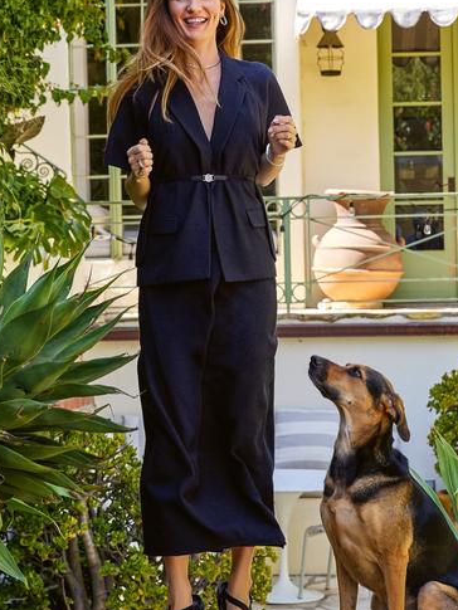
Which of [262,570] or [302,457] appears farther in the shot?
[302,457]

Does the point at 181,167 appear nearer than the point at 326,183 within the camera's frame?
Yes

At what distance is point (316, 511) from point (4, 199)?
3.64 meters

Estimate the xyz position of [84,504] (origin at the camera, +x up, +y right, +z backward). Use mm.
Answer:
(-954, -686, -6468)

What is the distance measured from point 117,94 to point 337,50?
7.93 metres

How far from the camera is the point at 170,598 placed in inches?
175

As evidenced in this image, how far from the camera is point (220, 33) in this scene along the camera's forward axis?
4.71m

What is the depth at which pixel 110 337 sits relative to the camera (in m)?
10.2

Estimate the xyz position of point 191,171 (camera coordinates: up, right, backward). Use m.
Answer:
(0.44, -0.12, -4.42)

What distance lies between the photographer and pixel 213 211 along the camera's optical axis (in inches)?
173

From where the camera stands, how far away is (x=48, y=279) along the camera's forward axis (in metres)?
4.52

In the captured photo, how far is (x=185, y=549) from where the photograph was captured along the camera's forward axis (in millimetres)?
4360

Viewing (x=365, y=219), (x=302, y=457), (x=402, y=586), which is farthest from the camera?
(x=365, y=219)

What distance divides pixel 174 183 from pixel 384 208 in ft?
23.9

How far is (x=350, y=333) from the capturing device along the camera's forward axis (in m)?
10.0

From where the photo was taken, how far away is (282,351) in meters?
10.2

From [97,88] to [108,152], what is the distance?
400 centimetres

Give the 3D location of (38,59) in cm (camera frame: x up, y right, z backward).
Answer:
(147, -114, -805)

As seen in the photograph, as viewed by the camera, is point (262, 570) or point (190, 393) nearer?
point (190, 393)

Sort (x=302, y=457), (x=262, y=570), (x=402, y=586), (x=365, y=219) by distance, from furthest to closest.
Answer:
(x=365, y=219) → (x=302, y=457) → (x=262, y=570) → (x=402, y=586)

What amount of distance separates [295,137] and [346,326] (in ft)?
18.7

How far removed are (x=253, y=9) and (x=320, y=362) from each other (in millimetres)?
8424

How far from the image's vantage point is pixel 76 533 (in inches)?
253
